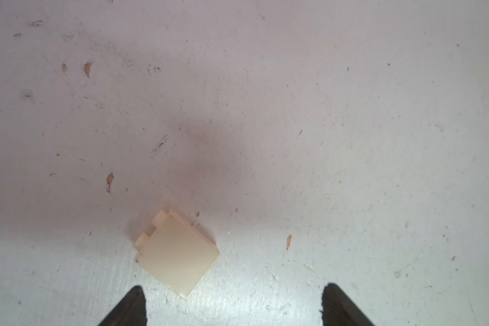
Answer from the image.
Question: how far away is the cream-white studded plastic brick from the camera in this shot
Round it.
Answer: Around 14 cm

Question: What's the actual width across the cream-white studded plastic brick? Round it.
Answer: Around 4 cm

